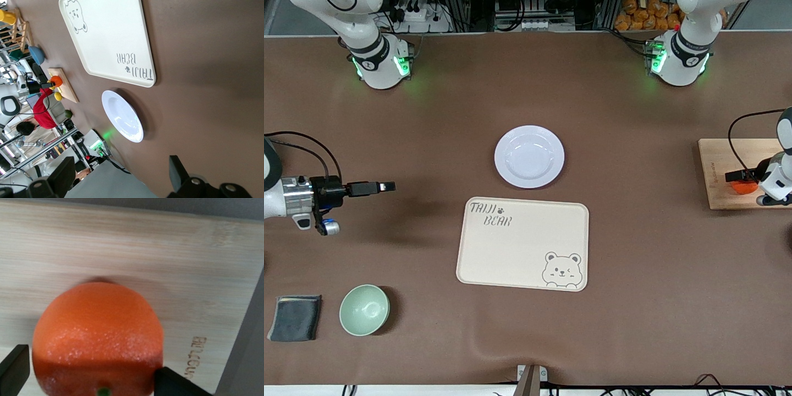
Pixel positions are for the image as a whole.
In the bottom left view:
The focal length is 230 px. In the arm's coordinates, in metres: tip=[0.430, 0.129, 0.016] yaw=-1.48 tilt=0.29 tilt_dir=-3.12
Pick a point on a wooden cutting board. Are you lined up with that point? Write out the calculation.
Wooden cutting board: at (9, 257)
Spot straight below the gripper: (98, 348)
Gap right in the image ≈ -0.053 m
Gap up in the image ≈ 0.074 m
Image right, in the arm's axes = (cos(yaw), sin(yaw)) = (cos(-1.48), sin(-1.48)) = (0.091, -0.996)
Image up, in the arm's axes = (-sin(yaw), cos(yaw)) = (0.996, 0.091)
Move = gap right * image right + gap up * image up = -0.053 * (0.091, -0.996) + 0.074 * (0.996, 0.091) = (0.069, 0.060) m
Target = tip + move = (0.430, 0.129) + (0.069, 0.060) = (0.499, 0.189) m
Distance to move = sqrt(0.069^2 + 0.060^2) = 0.091 m
Lined up (within 0.02 m)? 0.091 >= 0.02, so no
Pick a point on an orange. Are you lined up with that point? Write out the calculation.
Orange: at (98, 346)
Spot straight below the gripper: (98, 348)
Gap right in the image ≈ 0.005 m
Gap up in the image ≈ 0.043 m
Image right, in the arm's axes = (cos(yaw), sin(yaw)) = (cos(-1.48), sin(-1.48)) = (0.091, -0.996)
Image up, in the arm's axes = (-sin(yaw), cos(yaw)) = (0.996, 0.091)
Move = gap right * image right + gap up * image up = 0.005 * (0.091, -0.996) + 0.043 * (0.996, 0.091) = (0.043, -0.001) m
Target = tip + move = (0.430, 0.129) + (0.043, -0.001) = (0.473, 0.128) m
Distance to move = sqrt(0.043^2 + (-0.001)^2) = 0.043 m
Lined up (within 0.02 m)? 0.043 >= 0.02, so no
